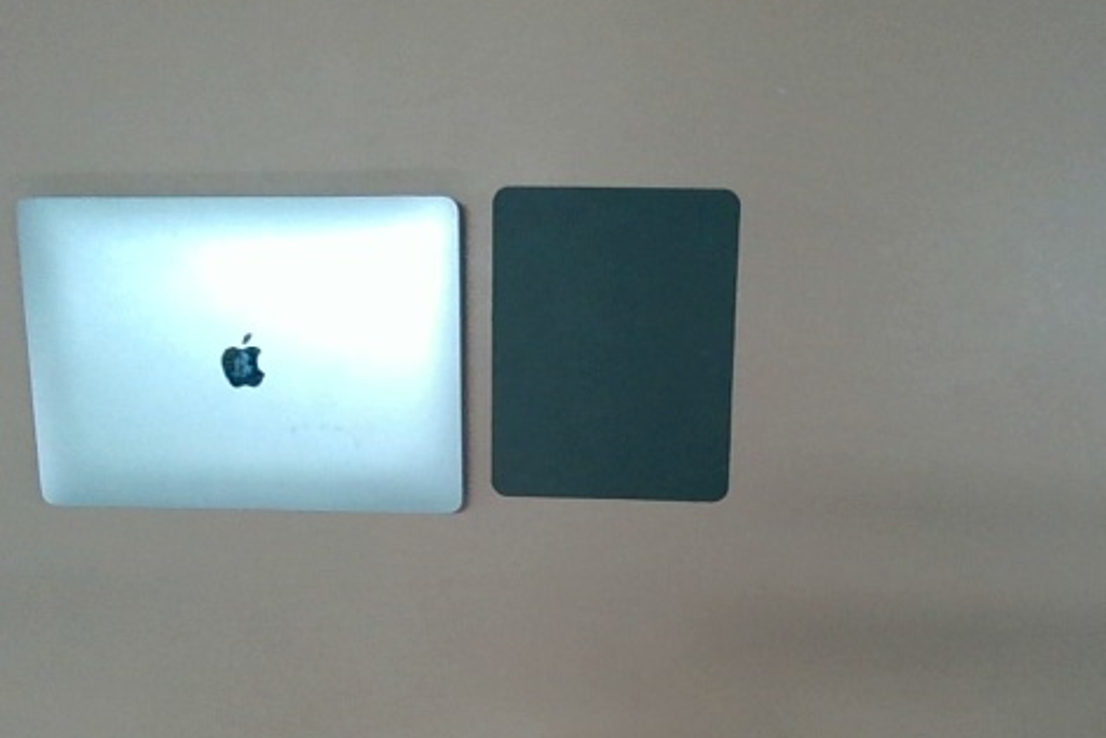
To pick up the silver laptop seen at (237, 350), how wide is it across?
(1) 210 mm (2) 149 mm
-> 1
So how far away from us is the silver laptop seen at (237, 350) in this picture?
(1) 619 mm (2) 1299 mm
-> 1
Looking at this picture, how long is the silver laptop seen at (237, 350)?
(1) 1455 mm (2) 303 mm (3) 511 mm (4) 863 mm
-> 2
